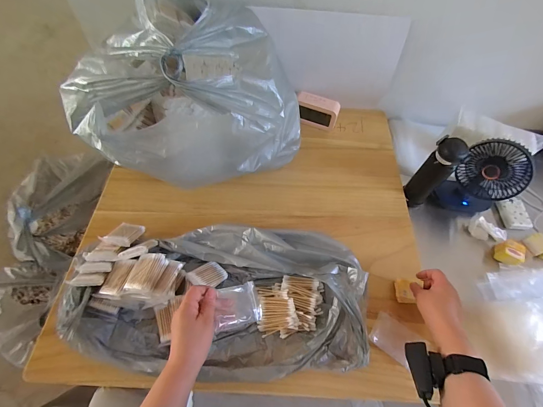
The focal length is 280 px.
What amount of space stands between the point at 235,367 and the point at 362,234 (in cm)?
39.5

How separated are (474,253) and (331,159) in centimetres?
48.1

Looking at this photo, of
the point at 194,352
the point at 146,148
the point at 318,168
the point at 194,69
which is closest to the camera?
the point at 194,352

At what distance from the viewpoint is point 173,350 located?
384mm

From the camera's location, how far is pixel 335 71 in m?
0.738

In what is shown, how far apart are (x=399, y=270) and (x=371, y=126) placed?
448 mm

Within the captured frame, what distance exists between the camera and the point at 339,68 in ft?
2.404

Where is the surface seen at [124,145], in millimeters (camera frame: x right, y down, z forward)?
(-255, -99, 479)

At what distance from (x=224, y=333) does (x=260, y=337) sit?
2.83 inches

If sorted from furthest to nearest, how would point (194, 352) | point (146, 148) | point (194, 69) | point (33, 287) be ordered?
point (33, 287)
point (194, 69)
point (146, 148)
point (194, 352)

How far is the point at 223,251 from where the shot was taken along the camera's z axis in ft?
1.949

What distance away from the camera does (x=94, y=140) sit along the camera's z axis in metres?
0.522

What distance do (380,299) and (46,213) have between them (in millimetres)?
1027

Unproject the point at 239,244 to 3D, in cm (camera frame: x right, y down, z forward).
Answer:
(-6.9, 8.7, 59.1)

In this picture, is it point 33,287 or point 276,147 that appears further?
point 33,287

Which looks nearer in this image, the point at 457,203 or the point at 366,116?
the point at 457,203

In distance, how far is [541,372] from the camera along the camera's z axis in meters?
0.407

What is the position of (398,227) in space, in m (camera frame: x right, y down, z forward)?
(0.310, 0.058, 0.677)

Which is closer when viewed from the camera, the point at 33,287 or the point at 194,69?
the point at 194,69

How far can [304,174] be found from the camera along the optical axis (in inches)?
30.34

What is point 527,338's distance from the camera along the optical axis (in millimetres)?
429

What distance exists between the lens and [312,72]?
0.734 metres

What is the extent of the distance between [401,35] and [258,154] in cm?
47.9
